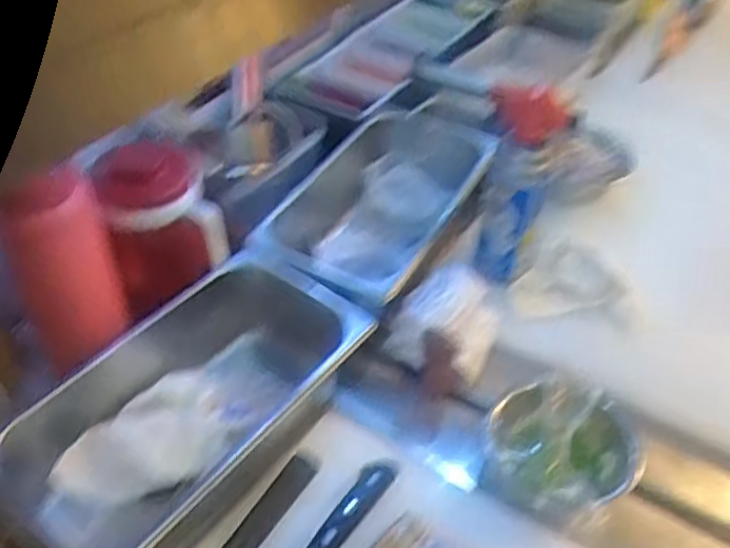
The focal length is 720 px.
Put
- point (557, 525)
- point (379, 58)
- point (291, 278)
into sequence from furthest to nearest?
1. point (379, 58)
2. point (291, 278)
3. point (557, 525)

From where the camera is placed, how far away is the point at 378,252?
3.268ft

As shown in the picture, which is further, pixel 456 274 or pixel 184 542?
pixel 456 274

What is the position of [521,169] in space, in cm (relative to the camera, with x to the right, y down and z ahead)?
(17.2, -11.5, 78.2)

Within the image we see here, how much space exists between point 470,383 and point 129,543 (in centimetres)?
36.8

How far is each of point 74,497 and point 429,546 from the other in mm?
322

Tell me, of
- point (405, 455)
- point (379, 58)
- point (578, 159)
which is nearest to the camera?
point (405, 455)

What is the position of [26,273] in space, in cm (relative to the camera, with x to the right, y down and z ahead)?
(-33.9, -0.1, 74.4)

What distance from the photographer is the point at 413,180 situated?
3.431 ft

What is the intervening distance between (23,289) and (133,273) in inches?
4.81

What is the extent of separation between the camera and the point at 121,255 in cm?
83.0

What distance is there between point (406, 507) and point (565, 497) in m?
0.15

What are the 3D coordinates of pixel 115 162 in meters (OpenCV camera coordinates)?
(-0.249, -0.111, 0.737)

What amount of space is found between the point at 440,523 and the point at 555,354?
0.32 metres

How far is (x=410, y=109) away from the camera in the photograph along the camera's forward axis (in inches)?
43.71

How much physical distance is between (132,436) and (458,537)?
302 mm

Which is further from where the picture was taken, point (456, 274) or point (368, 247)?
point (368, 247)

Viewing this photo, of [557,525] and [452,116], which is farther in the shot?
[452,116]

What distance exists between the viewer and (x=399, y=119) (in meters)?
1.15

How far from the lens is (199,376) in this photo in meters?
0.77

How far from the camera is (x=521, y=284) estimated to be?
2.844ft

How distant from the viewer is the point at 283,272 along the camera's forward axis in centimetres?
79.1

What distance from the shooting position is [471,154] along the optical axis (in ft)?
3.48
